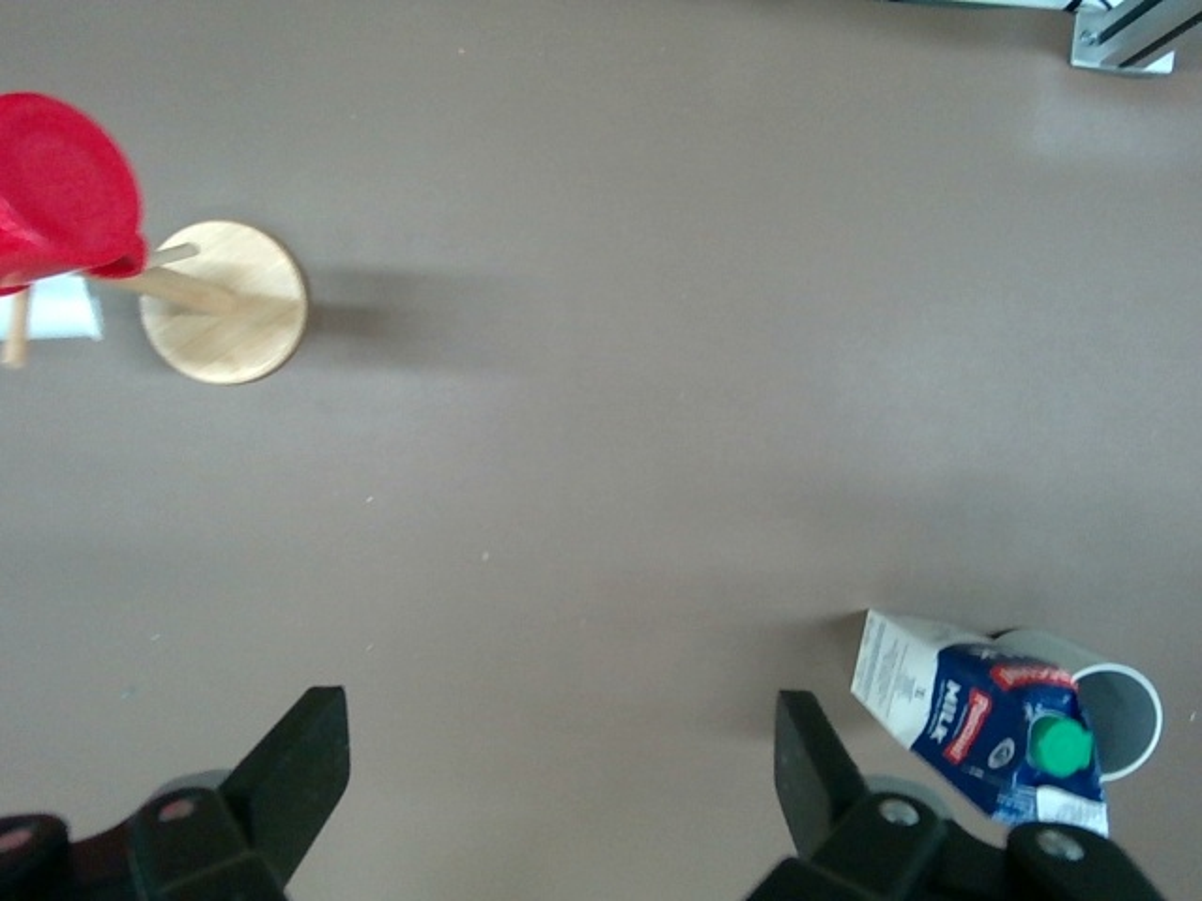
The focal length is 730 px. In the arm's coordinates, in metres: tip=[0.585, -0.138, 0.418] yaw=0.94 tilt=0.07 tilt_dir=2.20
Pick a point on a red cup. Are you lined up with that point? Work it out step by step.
Red cup: at (68, 186)
Spot straight below the gripper: (584, 525)
Error right in the image ≈ -0.200 m
Error up in the image ≈ 0.174 m
Image right, in the arm's axes = (cos(yaw), sin(yaw)) = (cos(0.94), sin(0.94)) = (0.590, 0.808)
Image up, in the arm's axes = (-sin(yaw), cos(yaw)) = (-0.808, 0.590)
Move = error right * image right + error up * image up = -0.200 * (0.590, 0.808) + 0.174 * (-0.808, 0.590) = (-0.259, -0.059) m
Target = tip + move = (0.585, -0.138) + (-0.259, -0.059) = (0.326, -0.197) m
Distance to move = sqrt((-0.259)^2 + (-0.059)^2) = 0.266 m
Lined up (within 0.02 m)? 0.266 >= 0.02, so no
